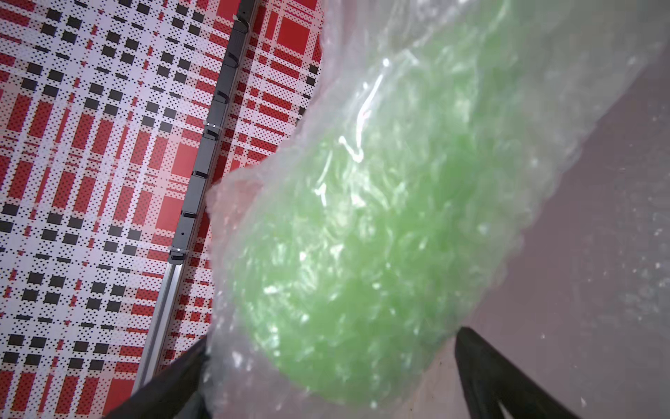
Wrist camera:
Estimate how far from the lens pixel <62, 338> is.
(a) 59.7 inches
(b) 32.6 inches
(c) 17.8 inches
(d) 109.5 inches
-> (c) 17.8 inches
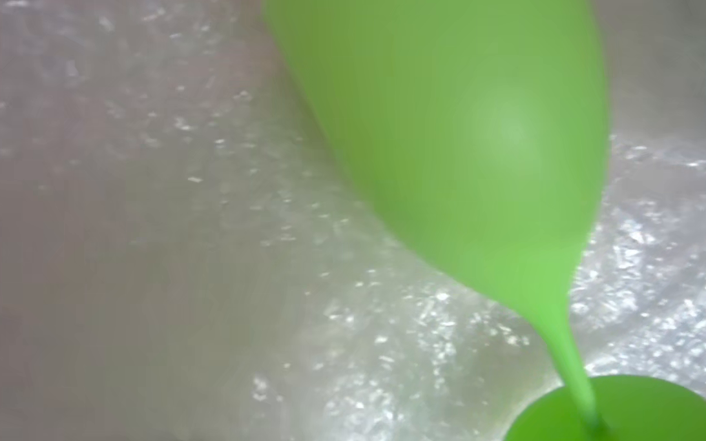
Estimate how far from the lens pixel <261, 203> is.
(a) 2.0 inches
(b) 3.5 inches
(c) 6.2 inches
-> (c) 6.2 inches
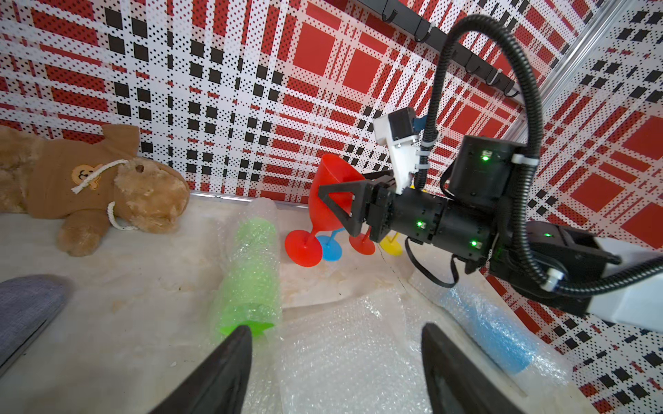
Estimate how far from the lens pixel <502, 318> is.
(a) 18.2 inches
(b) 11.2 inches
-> (a) 18.2 inches
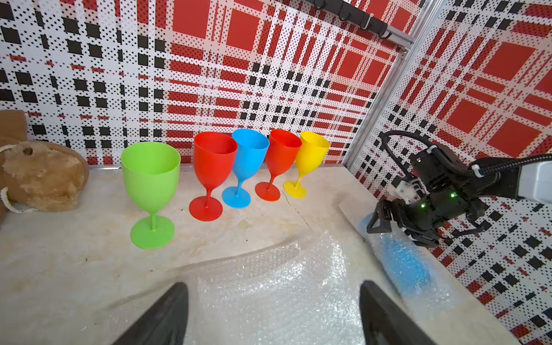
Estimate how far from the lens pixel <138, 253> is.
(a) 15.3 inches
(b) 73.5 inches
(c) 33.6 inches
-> (a) 15.3 inches
